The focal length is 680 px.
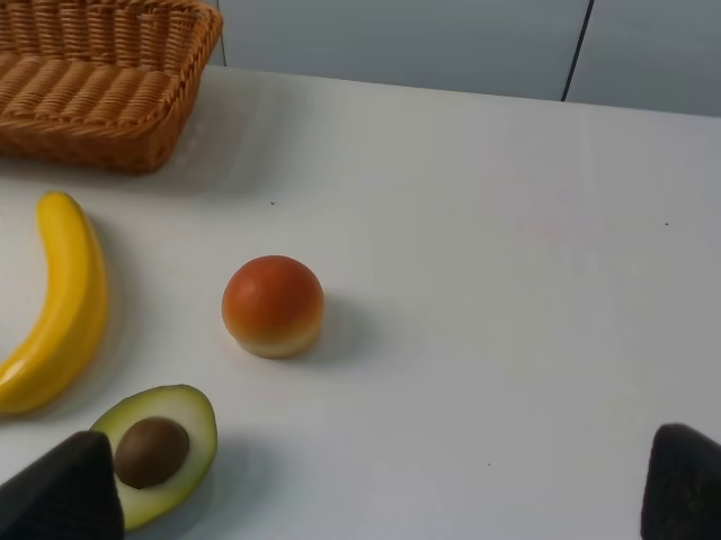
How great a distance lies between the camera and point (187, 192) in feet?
1.752

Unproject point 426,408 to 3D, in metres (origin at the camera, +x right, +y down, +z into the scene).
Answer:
(0.039, 0.085, 0.424)

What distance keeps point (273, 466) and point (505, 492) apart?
0.436ft

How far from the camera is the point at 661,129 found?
63.1 centimetres

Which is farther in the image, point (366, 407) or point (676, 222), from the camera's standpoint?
point (676, 222)

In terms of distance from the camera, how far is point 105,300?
44.8cm

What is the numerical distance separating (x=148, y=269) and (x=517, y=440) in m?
0.272

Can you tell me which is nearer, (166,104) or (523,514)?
(523,514)

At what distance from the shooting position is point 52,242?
45.4 cm

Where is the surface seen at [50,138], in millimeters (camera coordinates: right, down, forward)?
(-233, -99, 516)

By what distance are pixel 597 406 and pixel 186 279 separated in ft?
0.933

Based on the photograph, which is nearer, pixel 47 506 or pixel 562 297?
pixel 47 506

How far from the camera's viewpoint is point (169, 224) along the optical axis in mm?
510

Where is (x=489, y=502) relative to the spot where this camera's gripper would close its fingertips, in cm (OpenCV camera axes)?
(6.8, 10.0, 26.8)

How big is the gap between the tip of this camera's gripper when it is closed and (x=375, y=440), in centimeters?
29.6

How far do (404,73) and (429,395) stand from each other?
1.382 ft

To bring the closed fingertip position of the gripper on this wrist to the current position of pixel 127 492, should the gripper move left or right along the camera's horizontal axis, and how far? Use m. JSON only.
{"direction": "left", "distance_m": 0.120}

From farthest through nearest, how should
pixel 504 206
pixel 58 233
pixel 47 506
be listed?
pixel 504 206, pixel 58 233, pixel 47 506

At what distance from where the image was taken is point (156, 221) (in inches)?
20.14

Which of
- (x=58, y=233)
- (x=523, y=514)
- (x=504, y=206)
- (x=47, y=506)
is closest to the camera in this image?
(x=47, y=506)

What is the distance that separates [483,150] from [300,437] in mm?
311

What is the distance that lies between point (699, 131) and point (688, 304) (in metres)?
0.219

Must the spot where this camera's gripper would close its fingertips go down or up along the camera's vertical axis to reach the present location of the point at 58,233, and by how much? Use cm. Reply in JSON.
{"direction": "up", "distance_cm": 5.5}

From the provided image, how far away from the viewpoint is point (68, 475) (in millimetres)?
100

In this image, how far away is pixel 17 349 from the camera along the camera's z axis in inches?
15.83

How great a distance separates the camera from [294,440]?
1.326ft

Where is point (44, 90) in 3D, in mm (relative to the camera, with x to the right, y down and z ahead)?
(-275, -157, 599)
